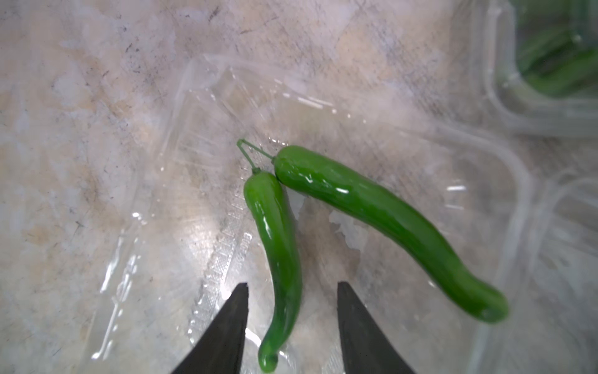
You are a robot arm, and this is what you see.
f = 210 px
If I exchange the positions of the slim pepper seen at (x=279, y=233) and the thicker pepper seen at (x=382, y=207), which way does the slim pepper seen at (x=279, y=233) travel in this photo, right or left? Answer in JSON.
=> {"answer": "right"}
If this picture were projected onto a screen, which side would the open container seen at (x=207, y=107) be on for the audience in front: left or right? Answer in JSON.
=> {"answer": "left"}
Does moving the slim pepper seen at (x=279, y=233) rightward, as the camera sees it, eat into the gap between it and the thicker pepper seen at (x=382, y=207)? Answer in JSON.
=> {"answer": "yes"}
